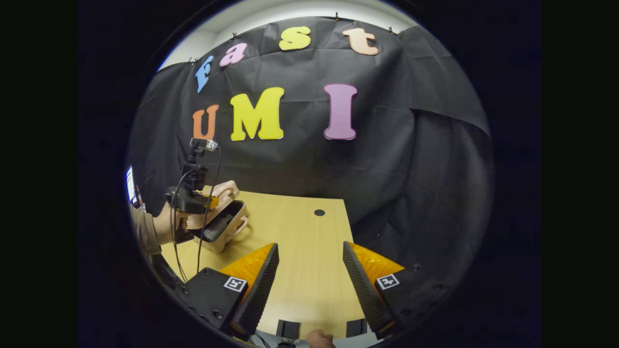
Q1. Is the table located at column 300, row 241 nearer than 720 millimeters to the camera or not? Return a boolean.
A1. True

Q2. In the actual world, the table located at column 300, row 241 is how far from the spot at column 361, row 231 in millimetres?
A2. ~580 millimeters

Q3. Please determine how far apart the spot at column 337, row 72 and the spot at column 369, row 161 are. Give it in millimetres.
A3. ~568 millimeters

Q4. Does the spot at column 259, row 170 or the spot at column 311, row 257 sit farther from the camera?
A4. The spot at column 259, row 170

